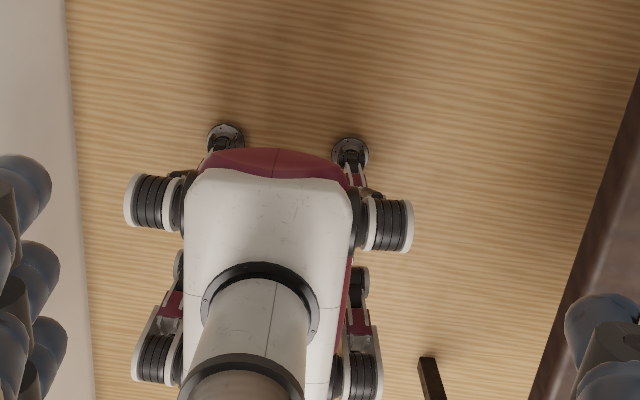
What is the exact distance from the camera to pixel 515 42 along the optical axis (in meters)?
1.207

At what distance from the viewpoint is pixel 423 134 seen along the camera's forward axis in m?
1.294

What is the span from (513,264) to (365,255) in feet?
1.384

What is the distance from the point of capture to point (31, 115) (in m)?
1.091

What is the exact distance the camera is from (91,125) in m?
1.292

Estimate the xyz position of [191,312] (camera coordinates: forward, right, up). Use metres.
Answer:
(0.845, -0.215, -0.188)

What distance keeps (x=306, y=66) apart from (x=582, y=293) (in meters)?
0.835

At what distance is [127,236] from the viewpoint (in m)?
1.411

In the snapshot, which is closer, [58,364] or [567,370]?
[58,364]

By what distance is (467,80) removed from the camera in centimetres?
124.2

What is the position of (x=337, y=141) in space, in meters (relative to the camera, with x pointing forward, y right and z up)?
(1.303, 0.045, 0.151)

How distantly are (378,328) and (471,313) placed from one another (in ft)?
0.914

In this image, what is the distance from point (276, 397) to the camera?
1.963 ft

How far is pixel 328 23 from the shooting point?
1194 millimetres

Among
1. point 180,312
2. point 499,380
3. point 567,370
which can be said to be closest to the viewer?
point 567,370

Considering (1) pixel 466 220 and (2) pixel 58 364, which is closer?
(2) pixel 58 364

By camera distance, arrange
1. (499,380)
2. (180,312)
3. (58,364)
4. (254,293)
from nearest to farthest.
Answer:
(58,364) → (254,293) → (180,312) → (499,380)

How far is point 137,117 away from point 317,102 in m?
0.459

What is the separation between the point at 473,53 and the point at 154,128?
81.5 cm

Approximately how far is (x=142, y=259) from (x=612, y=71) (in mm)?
1326

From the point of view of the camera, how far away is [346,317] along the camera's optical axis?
1055 mm

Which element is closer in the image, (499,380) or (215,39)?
(215,39)

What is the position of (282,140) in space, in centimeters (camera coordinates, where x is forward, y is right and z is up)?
(130.3, -9.7, 15.3)
